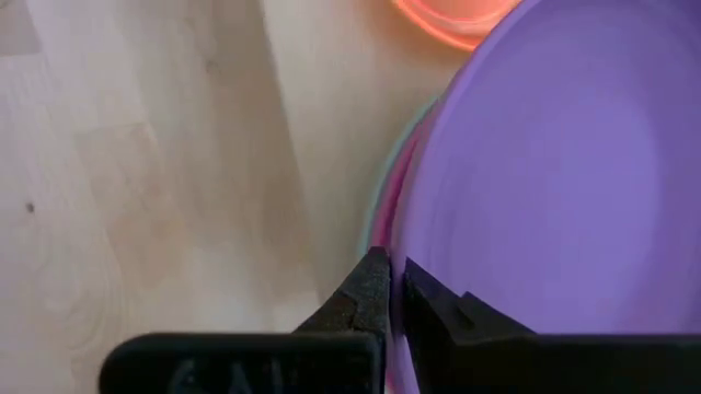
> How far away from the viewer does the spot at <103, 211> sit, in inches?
~9.6 in
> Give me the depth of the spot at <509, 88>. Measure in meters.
~0.118 m
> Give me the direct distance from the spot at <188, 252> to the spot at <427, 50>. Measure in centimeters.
~22.3 cm
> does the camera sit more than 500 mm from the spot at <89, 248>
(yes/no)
no
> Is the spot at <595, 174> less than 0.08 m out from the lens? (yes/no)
no
